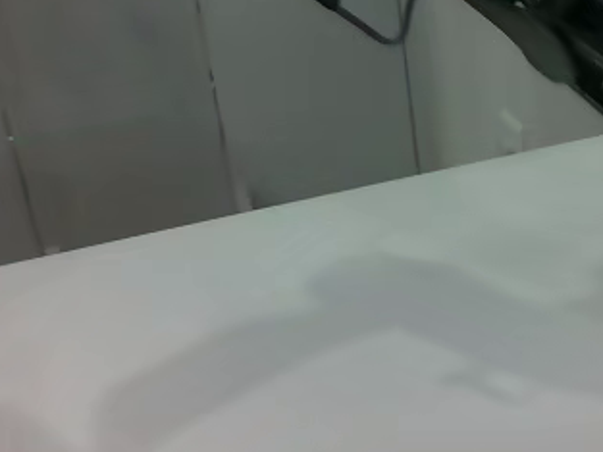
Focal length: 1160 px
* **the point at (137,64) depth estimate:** 1.94 m
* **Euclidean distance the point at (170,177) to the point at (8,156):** 0.26 m
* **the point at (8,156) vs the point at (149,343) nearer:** The point at (149,343)
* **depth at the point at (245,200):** 2.09 m
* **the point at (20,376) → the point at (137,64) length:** 1.33 m
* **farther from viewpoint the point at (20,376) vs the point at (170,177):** The point at (170,177)
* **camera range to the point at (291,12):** 1.93 m
